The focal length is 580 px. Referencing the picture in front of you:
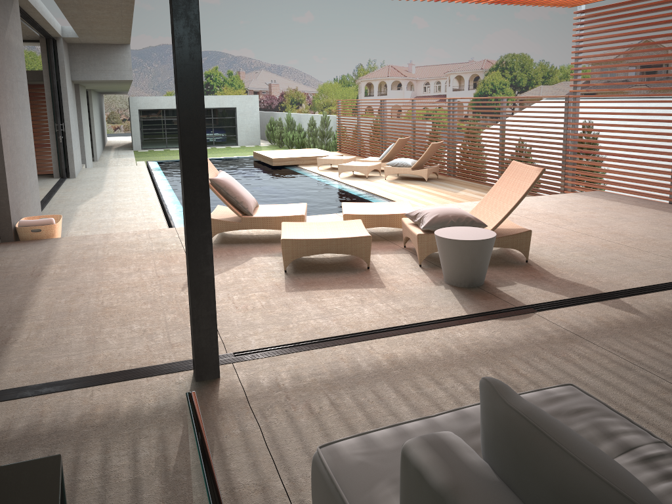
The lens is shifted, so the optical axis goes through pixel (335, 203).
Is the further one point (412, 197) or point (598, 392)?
point (412, 197)

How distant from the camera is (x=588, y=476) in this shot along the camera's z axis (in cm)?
88

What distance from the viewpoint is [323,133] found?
2323 centimetres

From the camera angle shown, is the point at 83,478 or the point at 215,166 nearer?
the point at 83,478

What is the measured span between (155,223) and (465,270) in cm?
548

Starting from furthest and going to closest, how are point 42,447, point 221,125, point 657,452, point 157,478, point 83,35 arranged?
point 221,125 → point 83,35 → point 42,447 → point 157,478 → point 657,452

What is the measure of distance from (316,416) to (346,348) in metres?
0.74

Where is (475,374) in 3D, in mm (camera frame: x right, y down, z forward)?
(724, 889, 3012)

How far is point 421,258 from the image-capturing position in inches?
197

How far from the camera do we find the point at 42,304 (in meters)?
4.24

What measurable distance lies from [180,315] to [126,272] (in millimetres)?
1281

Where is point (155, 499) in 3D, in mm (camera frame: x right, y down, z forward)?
(-657, 1075, 2107)

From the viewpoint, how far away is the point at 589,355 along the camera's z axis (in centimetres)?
321

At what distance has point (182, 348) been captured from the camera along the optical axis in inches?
135

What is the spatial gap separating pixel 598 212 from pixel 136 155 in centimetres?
2410

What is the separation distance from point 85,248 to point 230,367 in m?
3.40

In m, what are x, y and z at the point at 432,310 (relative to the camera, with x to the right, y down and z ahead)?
(0.66, 0.74, 3.98)

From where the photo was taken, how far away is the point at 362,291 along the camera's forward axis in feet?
14.5

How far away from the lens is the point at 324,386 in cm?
291

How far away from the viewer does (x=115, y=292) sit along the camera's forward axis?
4490 millimetres

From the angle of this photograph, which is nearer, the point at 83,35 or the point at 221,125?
the point at 83,35

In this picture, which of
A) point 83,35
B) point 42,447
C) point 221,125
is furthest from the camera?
point 221,125

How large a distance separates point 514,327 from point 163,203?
7.81 meters
